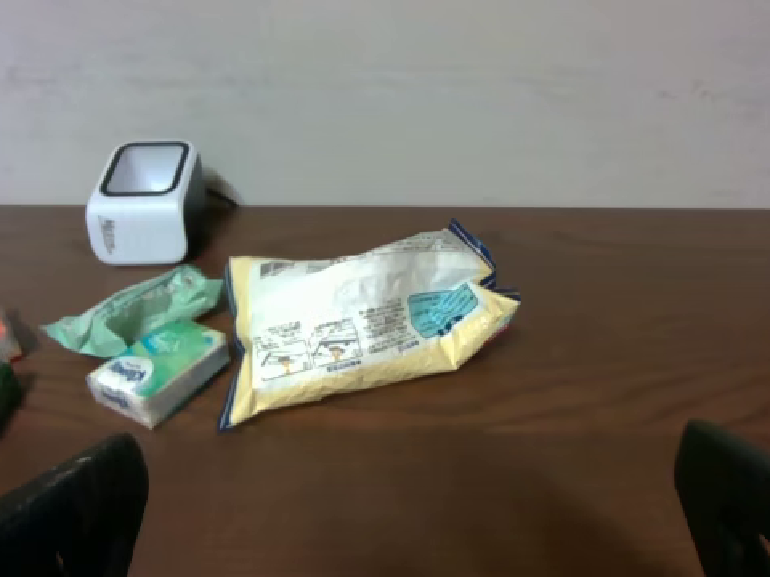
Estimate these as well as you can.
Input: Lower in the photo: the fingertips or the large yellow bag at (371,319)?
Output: In the photo, the fingertips appear lower than the large yellow bag at (371,319).
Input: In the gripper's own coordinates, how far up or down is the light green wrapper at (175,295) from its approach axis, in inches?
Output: Move the gripper 3.9 inches down.
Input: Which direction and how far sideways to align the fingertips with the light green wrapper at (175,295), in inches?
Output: Should be 6.8 inches to the left.
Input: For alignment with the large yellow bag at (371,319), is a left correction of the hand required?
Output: yes
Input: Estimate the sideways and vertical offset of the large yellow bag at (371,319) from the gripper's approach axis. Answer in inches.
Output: Move 0.8 inches to the left and 3.4 inches down.
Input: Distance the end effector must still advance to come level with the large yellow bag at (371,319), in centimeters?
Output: The large yellow bag at (371,319): 22.1 centimeters.
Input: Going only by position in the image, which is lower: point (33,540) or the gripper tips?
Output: In the image, point (33,540) appears lower than the gripper tips.
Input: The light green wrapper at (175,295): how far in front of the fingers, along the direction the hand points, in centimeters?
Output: 28.3 centimeters or so.
